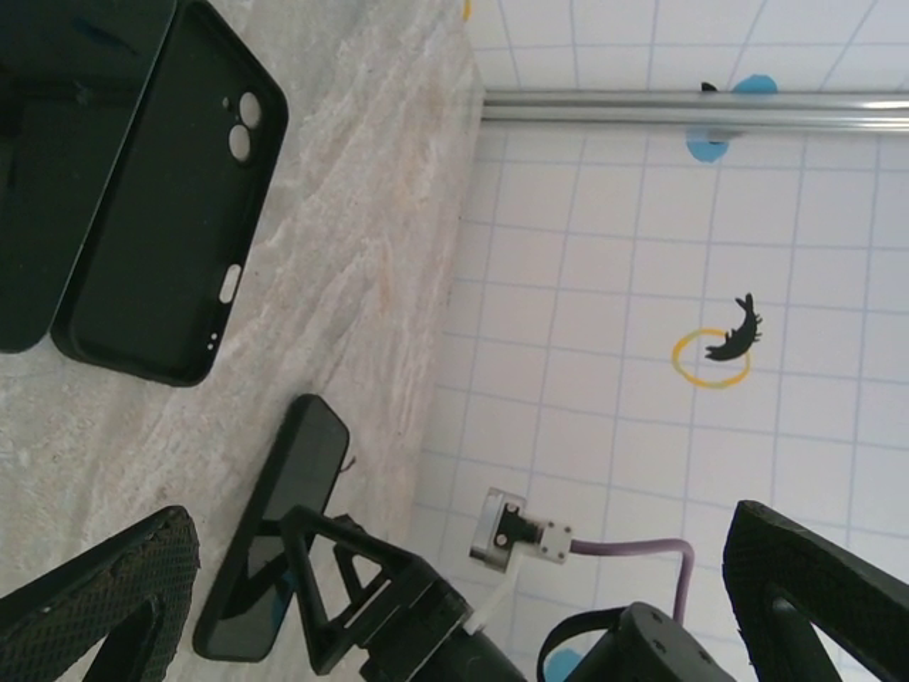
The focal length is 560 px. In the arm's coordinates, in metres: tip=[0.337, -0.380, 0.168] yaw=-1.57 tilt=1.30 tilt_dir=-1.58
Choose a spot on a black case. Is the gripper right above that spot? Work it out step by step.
Black case: pixel (172, 213)
Going straight down, the gripper lands: left of the image
Gap right in the image: about 0.119 m
Gap up in the image: about 0.016 m
Image right, in the arm's axes = (cos(yaw), sin(yaw)) = (cos(-1.57), sin(-1.57)) = (0.001, -1.000)
Image up, in the arm's axes = (-sin(yaw), cos(yaw)) = (1.000, 0.001)
Move = gap right * image right + gap up * image up = 0.119 * (0.001, -1.000) + 0.016 * (1.000, 0.001) = (0.016, -0.119) m
Goal = tip + move = (0.337, -0.380) + (0.016, -0.119) = (0.353, -0.499) m
Distance to move = sqrt(0.016^2 + (-0.119)^2) = 0.120 m
Lined up (within 0.02 m)? 0.120 >= 0.02, so no
